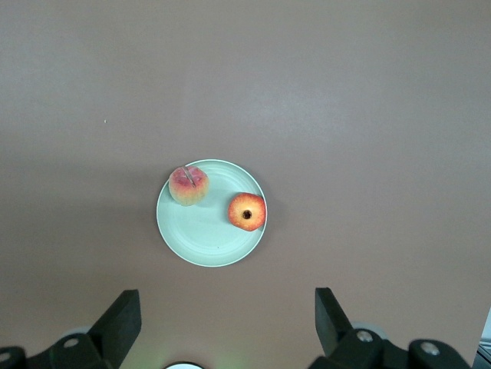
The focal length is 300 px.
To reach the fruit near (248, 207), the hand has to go right.
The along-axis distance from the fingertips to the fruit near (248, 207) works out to 40 cm.
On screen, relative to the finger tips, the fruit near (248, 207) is higher.
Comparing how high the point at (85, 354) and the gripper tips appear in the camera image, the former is lower.
